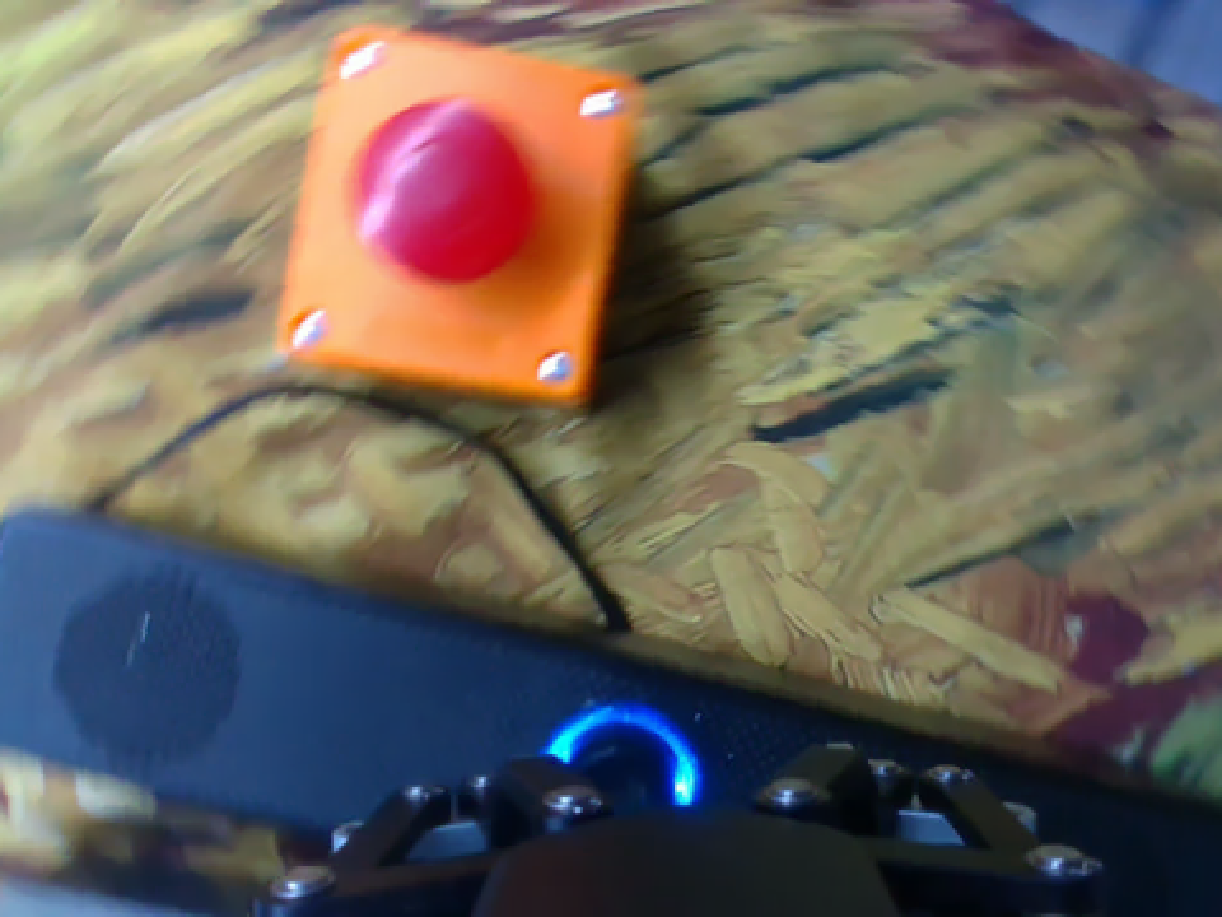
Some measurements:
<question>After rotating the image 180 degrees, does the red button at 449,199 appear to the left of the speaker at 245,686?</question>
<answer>Yes.</answer>
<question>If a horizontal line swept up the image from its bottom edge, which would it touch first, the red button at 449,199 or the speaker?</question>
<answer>The speaker.</answer>
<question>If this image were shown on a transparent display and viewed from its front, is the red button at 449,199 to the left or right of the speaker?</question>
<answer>Right.</answer>
